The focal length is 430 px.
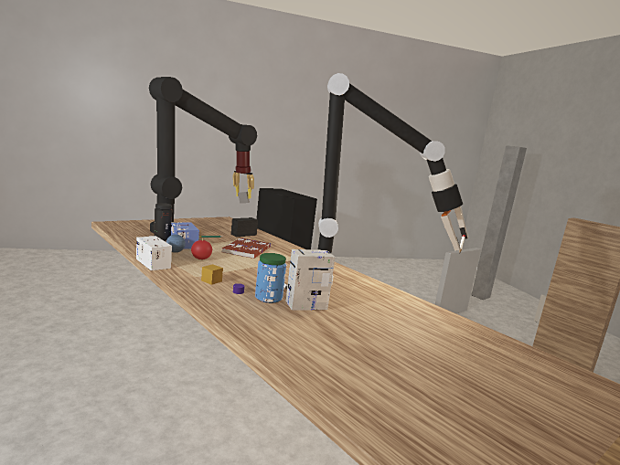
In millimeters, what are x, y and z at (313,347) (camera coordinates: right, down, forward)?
(6, 262, 963)

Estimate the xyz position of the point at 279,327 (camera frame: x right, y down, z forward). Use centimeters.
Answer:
(-7.7, 23.4, 104.0)

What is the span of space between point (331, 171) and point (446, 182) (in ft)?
1.142

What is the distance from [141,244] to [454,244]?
98.8 centimetres

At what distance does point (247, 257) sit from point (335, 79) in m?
0.703

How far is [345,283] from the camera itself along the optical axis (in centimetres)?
142.4

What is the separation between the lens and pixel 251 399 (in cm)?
219.1

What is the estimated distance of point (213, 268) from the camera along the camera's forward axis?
4.179ft

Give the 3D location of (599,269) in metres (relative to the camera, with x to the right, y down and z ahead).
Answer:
(1.421, 0.182, 2.158)

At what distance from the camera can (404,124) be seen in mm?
1277

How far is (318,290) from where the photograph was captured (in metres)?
1.162

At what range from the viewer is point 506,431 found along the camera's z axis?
757 mm

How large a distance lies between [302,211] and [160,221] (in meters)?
1.396

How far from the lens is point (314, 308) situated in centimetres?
117.1

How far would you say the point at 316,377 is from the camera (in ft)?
2.768

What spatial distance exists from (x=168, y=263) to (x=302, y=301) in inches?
18.85

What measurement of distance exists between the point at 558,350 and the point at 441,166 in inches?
62.92

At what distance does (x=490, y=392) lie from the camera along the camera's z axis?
0.878 m
